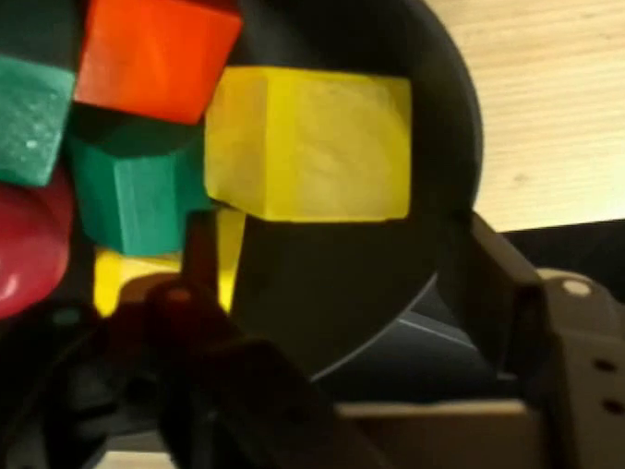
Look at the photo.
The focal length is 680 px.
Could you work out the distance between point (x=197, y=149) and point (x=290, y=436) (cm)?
11.1 centimetres.
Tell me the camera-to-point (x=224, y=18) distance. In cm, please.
14.7 centimetres.
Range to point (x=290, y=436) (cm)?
8.0 centimetres.
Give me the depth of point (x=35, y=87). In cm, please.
14.4 centimetres.
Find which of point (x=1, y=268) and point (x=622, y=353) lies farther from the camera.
Point (x=1, y=268).
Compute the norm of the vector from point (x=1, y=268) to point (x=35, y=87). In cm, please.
4.9 centimetres.
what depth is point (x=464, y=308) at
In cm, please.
16.9 centimetres.
